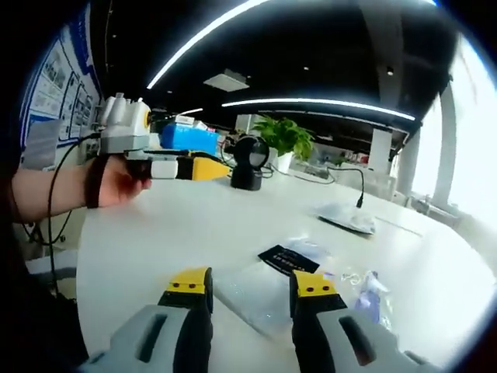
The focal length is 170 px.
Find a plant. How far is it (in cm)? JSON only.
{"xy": [287, 140], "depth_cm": 82.8}
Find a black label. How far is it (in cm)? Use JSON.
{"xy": [289, 260], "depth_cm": 16.0}
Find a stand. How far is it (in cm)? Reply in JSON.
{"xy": [250, 162], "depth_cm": 39.3}
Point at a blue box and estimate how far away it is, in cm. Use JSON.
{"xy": [190, 140], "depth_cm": 59.9}
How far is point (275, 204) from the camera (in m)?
0.343
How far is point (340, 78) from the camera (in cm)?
246.1
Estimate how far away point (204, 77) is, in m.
3.426
